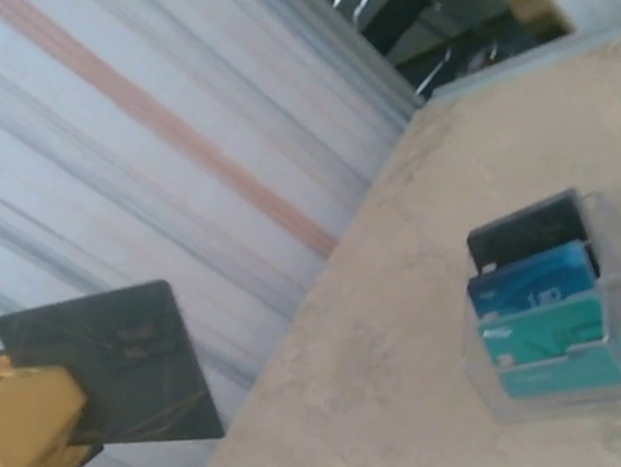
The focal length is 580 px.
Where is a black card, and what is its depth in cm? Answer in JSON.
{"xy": [121, 340], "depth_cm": 18.4}
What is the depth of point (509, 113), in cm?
61.8
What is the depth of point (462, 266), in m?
0.534
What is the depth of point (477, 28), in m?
2.690
